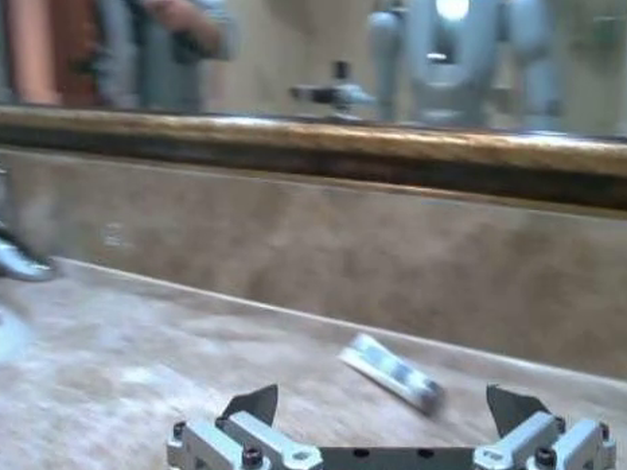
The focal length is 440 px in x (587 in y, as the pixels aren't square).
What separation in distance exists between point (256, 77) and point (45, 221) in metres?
1.91

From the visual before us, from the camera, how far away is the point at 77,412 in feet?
1.21

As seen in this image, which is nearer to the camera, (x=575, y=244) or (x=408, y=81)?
(x=575, y=244)

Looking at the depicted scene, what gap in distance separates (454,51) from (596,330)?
0.91m

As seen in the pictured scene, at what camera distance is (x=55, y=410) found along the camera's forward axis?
37.2 centimetres

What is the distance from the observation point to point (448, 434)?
34.3cm

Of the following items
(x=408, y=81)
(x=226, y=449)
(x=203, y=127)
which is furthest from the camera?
(x=408, y=81)

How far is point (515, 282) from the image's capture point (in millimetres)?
434

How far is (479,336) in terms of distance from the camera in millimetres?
456

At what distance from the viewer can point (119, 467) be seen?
31.1 cm

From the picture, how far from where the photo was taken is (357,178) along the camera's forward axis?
0.50m

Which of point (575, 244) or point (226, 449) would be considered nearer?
point (226, 449)

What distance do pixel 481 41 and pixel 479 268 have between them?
881 mm

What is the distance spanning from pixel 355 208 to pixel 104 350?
0.938 feet

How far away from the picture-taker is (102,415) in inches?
14.30

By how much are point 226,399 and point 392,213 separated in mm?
229

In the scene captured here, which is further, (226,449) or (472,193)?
(472,193)

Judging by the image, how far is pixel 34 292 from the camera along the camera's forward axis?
61.7 cm

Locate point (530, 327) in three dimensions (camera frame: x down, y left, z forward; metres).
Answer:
(0.072, -0.226, 0.432)

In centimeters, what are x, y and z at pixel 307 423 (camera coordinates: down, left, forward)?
(11.5, 0.4, 35.4)

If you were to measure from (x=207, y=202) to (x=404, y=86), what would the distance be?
2.949 ft

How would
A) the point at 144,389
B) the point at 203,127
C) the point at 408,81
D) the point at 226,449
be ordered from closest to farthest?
the point at 226,449
the point at 144,389
the point at 203,127
the point at 408,81

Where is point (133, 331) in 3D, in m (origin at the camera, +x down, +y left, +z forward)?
(0.081, 0.197, 0.505)
